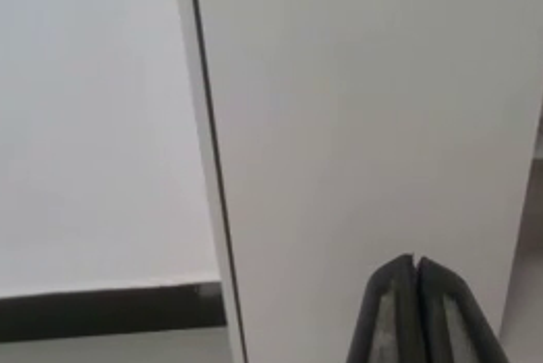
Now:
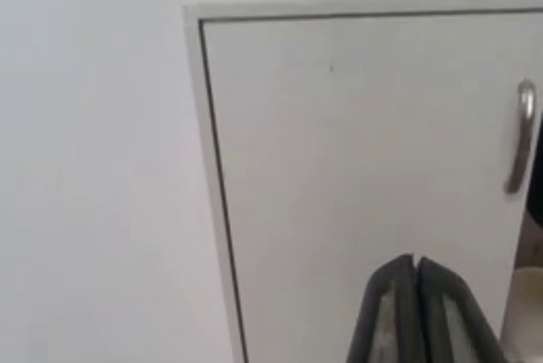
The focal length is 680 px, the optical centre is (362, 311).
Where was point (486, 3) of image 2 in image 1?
out of view
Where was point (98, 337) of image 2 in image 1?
[44, 171]
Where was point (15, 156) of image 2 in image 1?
out of view
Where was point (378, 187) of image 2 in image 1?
out of view
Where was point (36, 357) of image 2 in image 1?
out of view
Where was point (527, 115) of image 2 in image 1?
out of view
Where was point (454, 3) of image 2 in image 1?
out of view
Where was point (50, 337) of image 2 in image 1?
out of view
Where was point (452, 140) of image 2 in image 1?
out of view
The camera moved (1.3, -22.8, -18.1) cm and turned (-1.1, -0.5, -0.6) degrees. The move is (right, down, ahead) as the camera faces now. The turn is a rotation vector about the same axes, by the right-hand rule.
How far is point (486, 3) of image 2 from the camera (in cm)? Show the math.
Match in image 1: out of view, so can't triangulate
Estimated depth: about 49.4 cm
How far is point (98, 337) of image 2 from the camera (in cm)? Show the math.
Match in image 1: (44, 171)
Lens distortion: small
Corrected for the turn = (44, 171) rotated by (1.1, 0.5, 0.6) degrees = (51, 155)
Shift in y = 155 - 337 = -182 px
Pixels from centre = 155 - 311 = -156 px
Depth = (focal length * move down - pixels from centre * move ahead) / shift = (680 * (-22.8) - (-156) * (-18.1)) / (-182) = (-15504 - 2823.6) / (-182) = -18327.6 / (-182) = 100.7 cm
